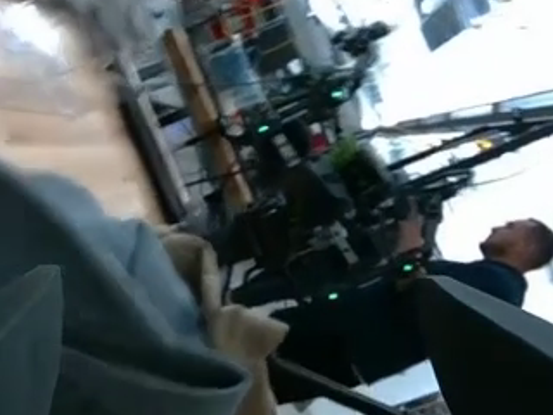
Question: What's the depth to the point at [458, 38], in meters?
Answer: 4.60 m

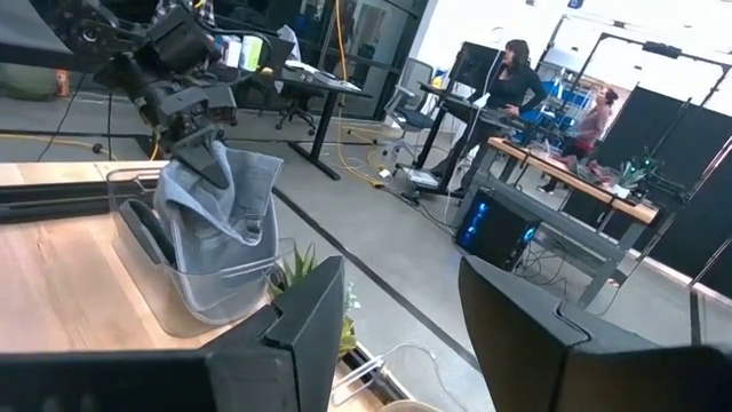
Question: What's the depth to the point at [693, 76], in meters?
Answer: 3.01 m

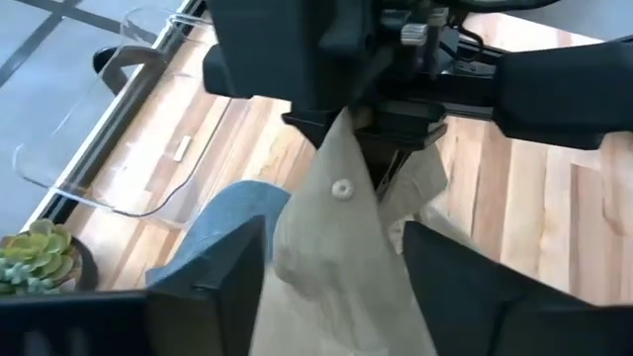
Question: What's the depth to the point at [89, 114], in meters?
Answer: 0.45 m

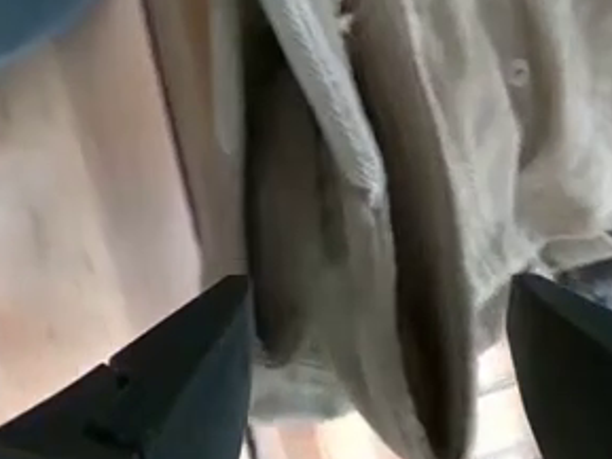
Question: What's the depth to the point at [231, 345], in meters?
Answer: 0.09 m

